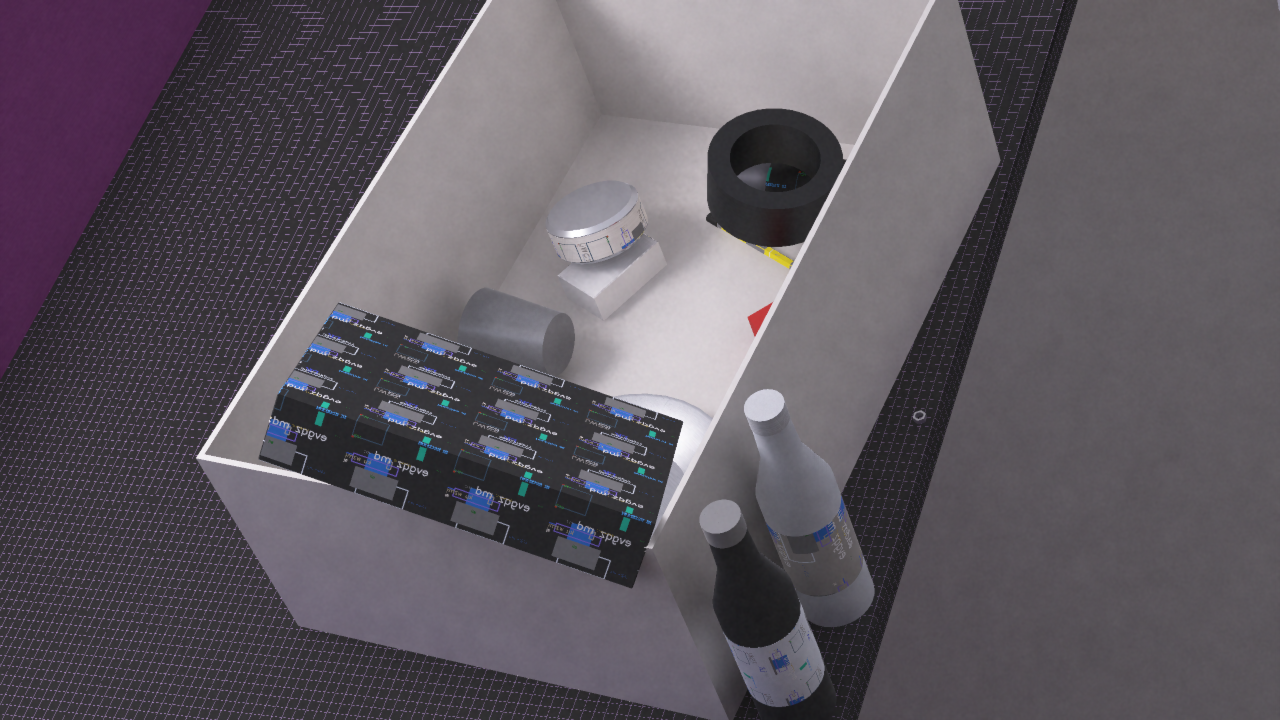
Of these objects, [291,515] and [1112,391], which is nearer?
[291,515]

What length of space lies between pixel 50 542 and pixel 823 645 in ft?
2.38

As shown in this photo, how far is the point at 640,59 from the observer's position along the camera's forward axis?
260.9 cm

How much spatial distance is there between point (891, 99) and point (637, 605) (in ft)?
1.53

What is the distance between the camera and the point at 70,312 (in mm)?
2724

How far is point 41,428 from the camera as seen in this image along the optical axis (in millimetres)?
2630

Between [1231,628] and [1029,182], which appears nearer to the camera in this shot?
[1231,628]

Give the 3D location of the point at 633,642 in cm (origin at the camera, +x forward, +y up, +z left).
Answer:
(216.3, -21.0, 0.5)

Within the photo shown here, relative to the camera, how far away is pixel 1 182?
105.29 inches

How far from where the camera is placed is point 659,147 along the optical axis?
104.08 inches

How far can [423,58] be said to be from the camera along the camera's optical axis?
2.83m

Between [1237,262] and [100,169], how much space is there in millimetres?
1395

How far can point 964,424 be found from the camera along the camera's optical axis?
3.42m

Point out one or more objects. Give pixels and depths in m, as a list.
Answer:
- cup (517, 331): 2.443 m
- can (596, 222): 2.485 m

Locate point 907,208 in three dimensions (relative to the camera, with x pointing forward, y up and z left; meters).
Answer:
(2.353, 0.123, -0.216)

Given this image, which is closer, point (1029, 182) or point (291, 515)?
point (291, 515)

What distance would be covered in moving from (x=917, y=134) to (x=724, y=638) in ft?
1.51

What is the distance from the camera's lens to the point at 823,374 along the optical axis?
2256 millimetres
